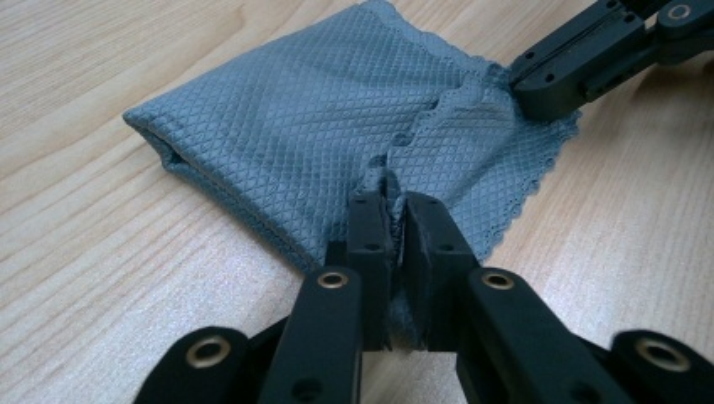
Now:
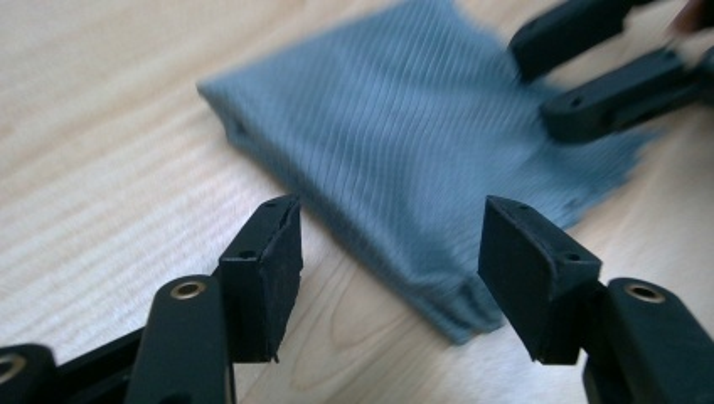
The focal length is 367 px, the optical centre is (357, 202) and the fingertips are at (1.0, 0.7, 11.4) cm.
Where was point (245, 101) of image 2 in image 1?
[173, 124]
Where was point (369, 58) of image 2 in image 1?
[307, 64]
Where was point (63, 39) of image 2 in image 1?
out of view
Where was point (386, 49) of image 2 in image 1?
[326, 53]
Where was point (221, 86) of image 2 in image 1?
[146, 111]
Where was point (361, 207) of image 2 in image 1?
[304, 221]
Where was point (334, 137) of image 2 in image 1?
[272, 147]
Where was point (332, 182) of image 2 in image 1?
[272, 197]
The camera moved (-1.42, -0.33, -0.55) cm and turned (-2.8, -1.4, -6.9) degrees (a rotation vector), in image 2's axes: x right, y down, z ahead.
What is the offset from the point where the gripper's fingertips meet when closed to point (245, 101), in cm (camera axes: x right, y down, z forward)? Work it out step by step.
Match in image 1: (173, 124)
Lens distortion: small
With the camera's turn undone = (173, 124) rotated by (2.8, 1.4, 6.9) degrees = (193, 85)
Parallax in x = 193 - 245 = -52 px
Pixels from centre = 193 - 357 = -164 px
Depth = (focal length * move right - pixels from centre * move ahead) / parallax = (367 * (-1.42) - (-164) * (-0.55)) / (-52) = (-521.14 - 90.2) / (-52) = -611.34 / (-52) = 11.8 cm
Right of the camera = (x - centre x) * depth / focal length = (245 - 357) * 11.8 / 367 = -3.6 cm
Down from the camera = (y - centre y) * depth / focal length = (101 - 202) * 11.8 / 367 = -3.2 cm
Offset = (right, down, depth) - fingertips = (-3.6, -3.2, 11.8) - (1.0, 0.7, 11.4) = (-4.6, -3.9, 0.4) cm
Between the fingers? no
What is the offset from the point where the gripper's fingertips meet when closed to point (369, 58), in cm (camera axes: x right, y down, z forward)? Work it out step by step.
Match in image 1: (307, 64)
Lens distortion: small
With the camera's turn undone = (307, 64) rotated by (2.8, 1.4, 6.9) degrees = (333, 39)
Parallax in x = 333 - 369 = -36 px
Pixels from centre = 333 - 357 = -24 px
Depth = (focal length * move right - pixels from centre * move ahead) / parallax = (367 * (-1.42) - (-24) * (-0.55)) / (-36) = (-521.14 - 13.2) / (-36) = -534.34 / (-36) = 14.8 cm
Right of the camera = (x - centre x) * depth / focal length = (369 - 357) * 14.8 / 367 = 0.5 cm
Down from the camera = (y - centre y) * depth / focal length = (58 - 202) * 14.8 / 367 = -5.8 cm
Offset = (right, down, depth) - fingertips = (0.5, -5.8, 14.8) - (1.0, 0.7, 11.4) = (-0.5, -6.5, 3.4) cm
Between the fingers? no
